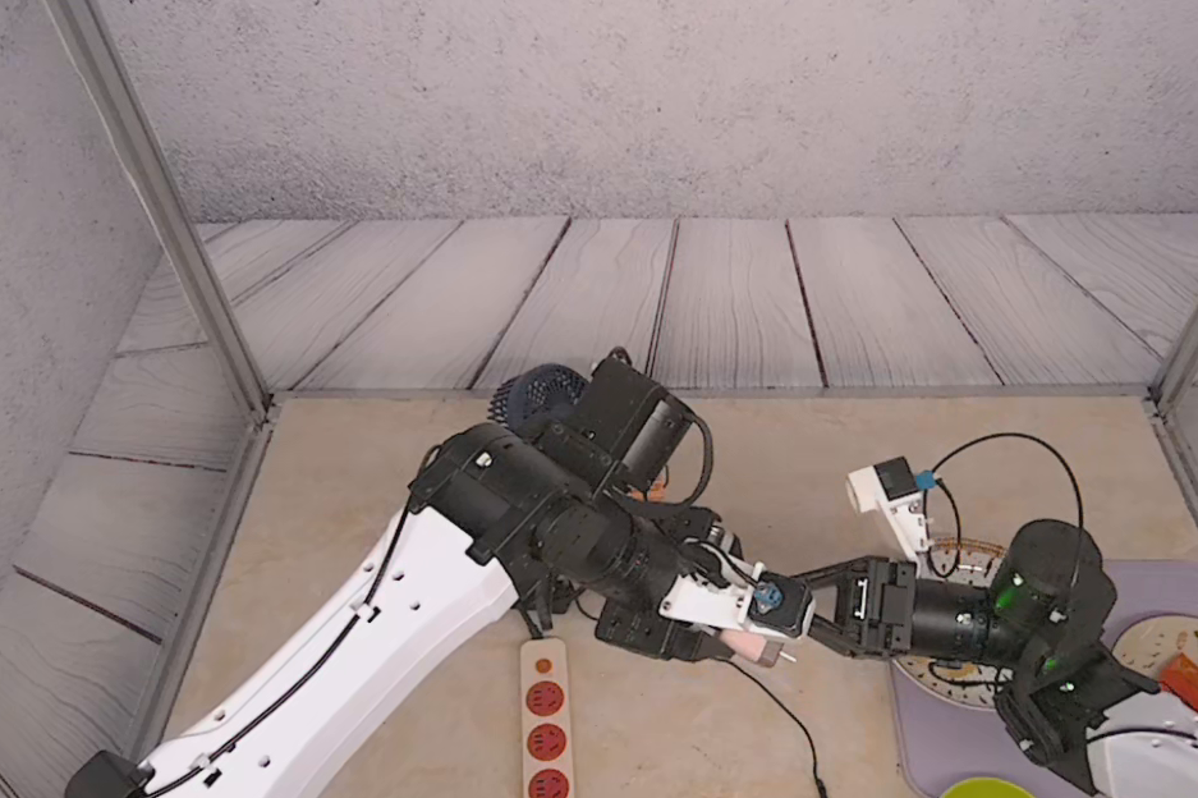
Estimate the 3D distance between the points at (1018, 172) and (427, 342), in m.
0.71
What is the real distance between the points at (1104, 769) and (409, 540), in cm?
44.3
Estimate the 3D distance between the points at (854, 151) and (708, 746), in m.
0.63
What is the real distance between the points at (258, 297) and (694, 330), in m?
0.53
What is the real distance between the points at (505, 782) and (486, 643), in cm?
15.2
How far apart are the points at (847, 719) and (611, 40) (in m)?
0.70
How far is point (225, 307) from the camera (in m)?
1.15
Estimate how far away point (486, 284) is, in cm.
113.8
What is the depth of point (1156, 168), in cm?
103.3
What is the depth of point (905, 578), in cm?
65.9
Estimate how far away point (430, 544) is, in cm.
47.5
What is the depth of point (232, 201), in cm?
106.0
